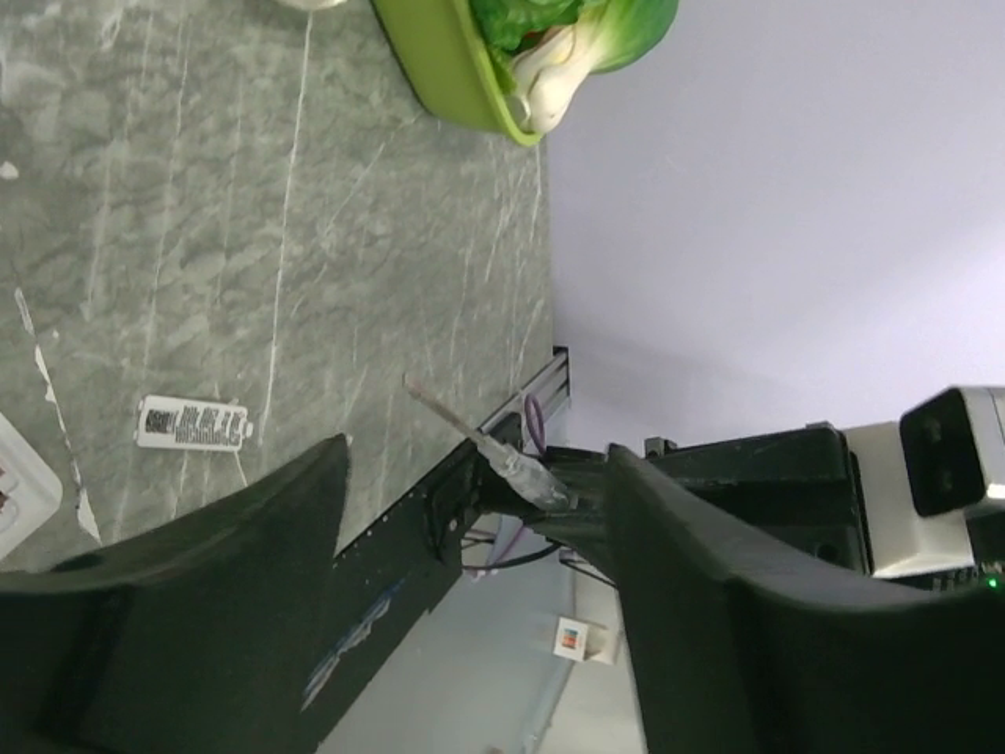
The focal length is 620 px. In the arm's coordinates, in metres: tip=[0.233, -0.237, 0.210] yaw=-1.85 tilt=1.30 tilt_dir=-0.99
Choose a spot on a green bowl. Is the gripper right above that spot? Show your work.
Green bowl: pixel (434, 35)
Going straight down, the gripper lands at: (1, 410)
Offset right in the image ~ 0.215 m
Offset up in the image ~ 0.221 m
Image right, in the arm's axes = (cos(yaw), sin(yaw)) = (cos(-1.85), sin(-1.85)) = (-0.276, -0.961)
Image up, in the arm's axes = (-sin(yaw), cos(yaw)) = (0.961, -0.276)
Move = offset right * image right + offset up * image up = 0.215 * (-0.276, -0.961) + 0.221 * (0.961, -0.276) = (0.153, -0.268) m
Goal = tip + move = (0.233, -0.237) + (0.153, -0.268) = (0.386, -0.505) m
Distance to move = sqrt(0.153**2 + (-0.268)**2) = 0.309 m
Lined up (within 0.02 m)? 0.309 >= 0.02, so no
